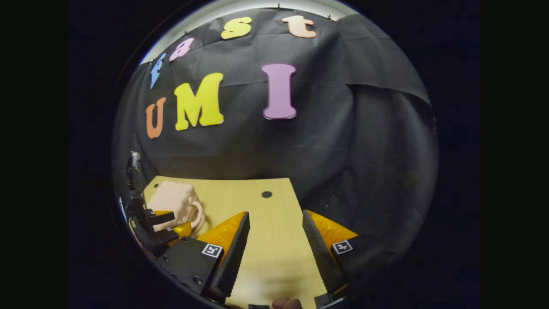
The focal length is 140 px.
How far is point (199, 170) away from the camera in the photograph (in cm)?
82.8

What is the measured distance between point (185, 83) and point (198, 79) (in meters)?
0.086

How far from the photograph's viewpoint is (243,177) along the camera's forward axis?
87.8cm

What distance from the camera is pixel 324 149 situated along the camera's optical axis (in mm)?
816

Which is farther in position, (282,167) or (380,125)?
(282,167)

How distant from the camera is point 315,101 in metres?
0.670

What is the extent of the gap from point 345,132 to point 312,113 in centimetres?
27.4

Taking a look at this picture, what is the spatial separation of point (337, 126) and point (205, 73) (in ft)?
2.747

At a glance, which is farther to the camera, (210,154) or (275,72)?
(210,154)

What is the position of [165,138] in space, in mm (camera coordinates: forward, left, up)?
(697, 684, 211)

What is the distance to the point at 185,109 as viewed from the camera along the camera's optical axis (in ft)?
2.073

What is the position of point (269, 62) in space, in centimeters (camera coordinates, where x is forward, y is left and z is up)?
(53.5, 1.4, 61.9)

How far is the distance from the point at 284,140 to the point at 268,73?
431mm

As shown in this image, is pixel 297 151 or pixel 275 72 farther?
pixel 297 151

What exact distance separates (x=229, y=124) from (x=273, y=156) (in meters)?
0.321

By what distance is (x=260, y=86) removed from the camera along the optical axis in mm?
606

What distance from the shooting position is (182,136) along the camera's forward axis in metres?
0.709

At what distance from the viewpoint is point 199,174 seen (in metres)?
0.840

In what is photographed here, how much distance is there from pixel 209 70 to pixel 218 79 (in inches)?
3.82

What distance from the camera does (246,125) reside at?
0.708 meters

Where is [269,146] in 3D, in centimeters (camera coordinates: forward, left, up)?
(78.2, 1.2, 13.5)
